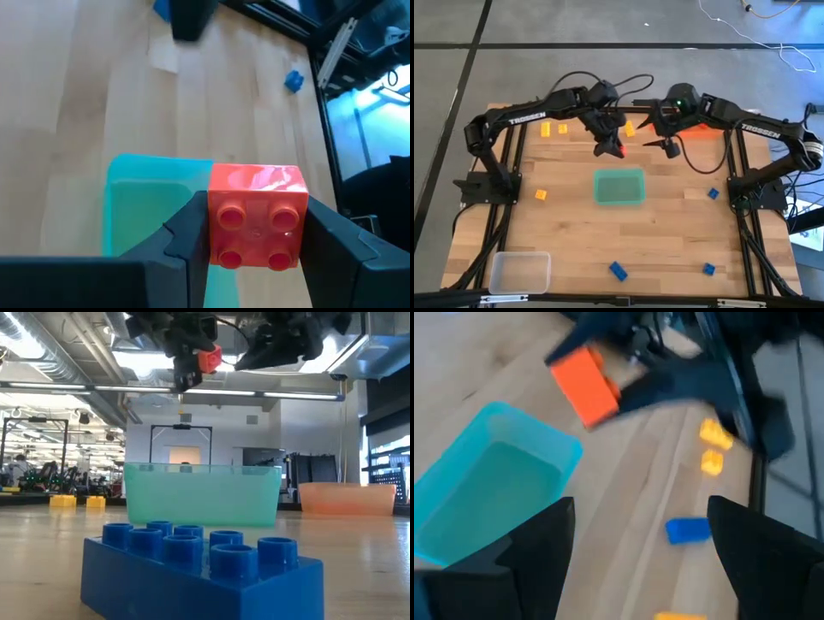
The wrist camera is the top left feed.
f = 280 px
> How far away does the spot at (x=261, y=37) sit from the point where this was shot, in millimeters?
Looks like 590 millimeters.
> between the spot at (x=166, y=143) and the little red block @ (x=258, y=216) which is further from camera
It's the spot at (x=166, y=143).
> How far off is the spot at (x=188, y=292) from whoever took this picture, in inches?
About 2.4 inches.
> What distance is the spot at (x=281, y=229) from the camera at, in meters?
Roughly 0.088 meters.
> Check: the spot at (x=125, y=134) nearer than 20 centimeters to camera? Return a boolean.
false
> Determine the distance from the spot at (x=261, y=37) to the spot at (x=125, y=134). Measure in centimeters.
Just about 39.4 centimeters.
